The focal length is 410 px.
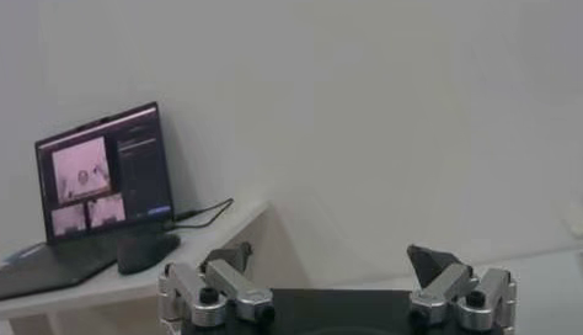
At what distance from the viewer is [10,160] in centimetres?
106.4

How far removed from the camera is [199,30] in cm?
82.2

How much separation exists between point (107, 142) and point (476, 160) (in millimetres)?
763

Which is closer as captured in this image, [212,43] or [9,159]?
[212,43]

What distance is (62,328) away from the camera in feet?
3.65

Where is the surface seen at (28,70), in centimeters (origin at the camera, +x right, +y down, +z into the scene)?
(-62.8, -23.2, 99.1)

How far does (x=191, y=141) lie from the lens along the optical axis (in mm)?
875

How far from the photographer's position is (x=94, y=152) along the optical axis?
3.041 ft

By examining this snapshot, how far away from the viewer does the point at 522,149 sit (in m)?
0.66

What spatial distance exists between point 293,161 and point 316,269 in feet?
0.73

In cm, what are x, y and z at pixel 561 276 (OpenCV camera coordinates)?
(41.3, 16.6, 59.6)

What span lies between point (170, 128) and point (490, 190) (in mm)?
653

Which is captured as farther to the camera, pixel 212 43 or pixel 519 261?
pixel 212 43

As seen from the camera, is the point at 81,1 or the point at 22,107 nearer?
the point at 81,1

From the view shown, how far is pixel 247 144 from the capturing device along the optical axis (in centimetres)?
83.1

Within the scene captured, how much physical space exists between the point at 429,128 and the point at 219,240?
408 millimetres

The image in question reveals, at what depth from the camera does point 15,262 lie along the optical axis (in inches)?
35.56

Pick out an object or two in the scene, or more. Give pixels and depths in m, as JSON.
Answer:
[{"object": "laptop", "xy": [100, 177], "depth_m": 0.921}]
